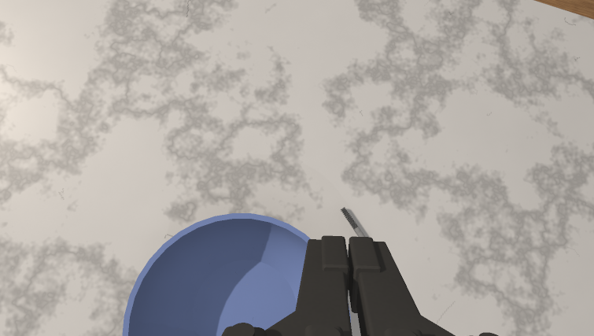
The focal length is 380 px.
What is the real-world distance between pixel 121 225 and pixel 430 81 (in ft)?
0.756

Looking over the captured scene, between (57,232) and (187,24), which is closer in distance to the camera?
(57,232)

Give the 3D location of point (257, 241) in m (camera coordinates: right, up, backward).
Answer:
(-0.024, -0.045, -0.234)

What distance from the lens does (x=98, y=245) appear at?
0.244 meters

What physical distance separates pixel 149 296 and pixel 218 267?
4.2 cm

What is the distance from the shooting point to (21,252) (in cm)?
24.2

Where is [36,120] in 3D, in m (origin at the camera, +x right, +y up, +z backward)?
(-0.173, 0.032, -0.256)

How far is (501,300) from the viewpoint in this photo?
0.246 meters

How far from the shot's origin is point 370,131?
0.261m

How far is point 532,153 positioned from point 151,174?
0.260m

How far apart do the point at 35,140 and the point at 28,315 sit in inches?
4.31

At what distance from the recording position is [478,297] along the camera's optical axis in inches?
9.68

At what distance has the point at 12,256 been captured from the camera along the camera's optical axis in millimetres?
241

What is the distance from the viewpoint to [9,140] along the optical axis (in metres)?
0.253

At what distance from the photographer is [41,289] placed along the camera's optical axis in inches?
9.39

